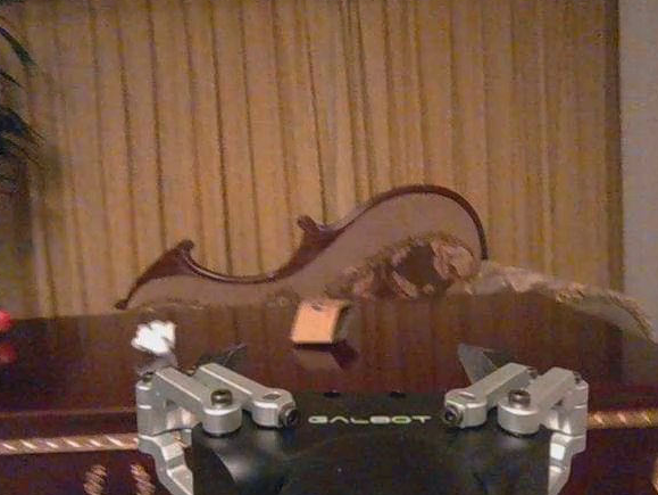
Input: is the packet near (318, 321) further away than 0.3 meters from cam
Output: Yes.
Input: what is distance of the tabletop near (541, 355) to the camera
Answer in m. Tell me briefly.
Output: Depth: 0.49 meters.
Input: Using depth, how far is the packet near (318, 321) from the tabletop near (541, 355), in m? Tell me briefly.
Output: Approximately 0.27 meters.
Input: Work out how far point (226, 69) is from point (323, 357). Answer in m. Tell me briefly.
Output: About 2.34 meters, straight-line.
